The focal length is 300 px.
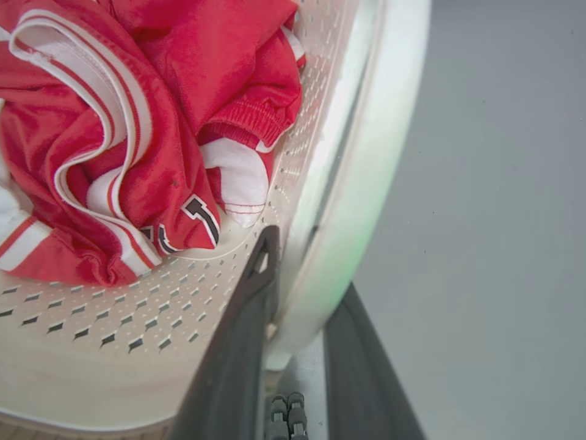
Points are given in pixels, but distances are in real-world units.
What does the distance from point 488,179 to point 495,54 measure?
17.4cm

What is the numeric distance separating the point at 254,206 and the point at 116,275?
3.78 inches

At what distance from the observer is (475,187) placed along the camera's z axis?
41.8 cm

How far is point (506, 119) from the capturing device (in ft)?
1.353

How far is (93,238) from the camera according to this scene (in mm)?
171

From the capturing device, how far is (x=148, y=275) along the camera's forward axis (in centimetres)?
18.7

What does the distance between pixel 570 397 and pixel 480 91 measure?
46.7 centimetres

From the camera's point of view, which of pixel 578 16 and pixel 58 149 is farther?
pixel 578 16

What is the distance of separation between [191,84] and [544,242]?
49.8cm

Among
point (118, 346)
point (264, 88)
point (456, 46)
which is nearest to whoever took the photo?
point (118, 346)

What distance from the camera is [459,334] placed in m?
0.425

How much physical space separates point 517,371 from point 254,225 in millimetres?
464

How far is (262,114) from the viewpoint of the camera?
196mm

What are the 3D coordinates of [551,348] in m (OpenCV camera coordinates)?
(0.377, 0.187, 0.426)

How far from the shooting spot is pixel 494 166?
416 mm

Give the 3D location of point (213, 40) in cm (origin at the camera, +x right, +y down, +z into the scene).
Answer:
(-4.8, -10.8, 17.8)

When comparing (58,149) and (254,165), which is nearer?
(58,149)

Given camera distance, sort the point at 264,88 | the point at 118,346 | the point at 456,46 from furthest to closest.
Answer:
the point at 456,46 > the point at 264,88 > the point at 118,346

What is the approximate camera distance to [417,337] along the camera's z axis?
42.2 centimetres

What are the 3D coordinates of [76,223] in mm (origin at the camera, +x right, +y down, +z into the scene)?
(-125, 2, 169)

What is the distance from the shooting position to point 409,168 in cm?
41.2

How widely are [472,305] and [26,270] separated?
1.607ft

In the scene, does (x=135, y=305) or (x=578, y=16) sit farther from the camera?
(x=578, y=16)
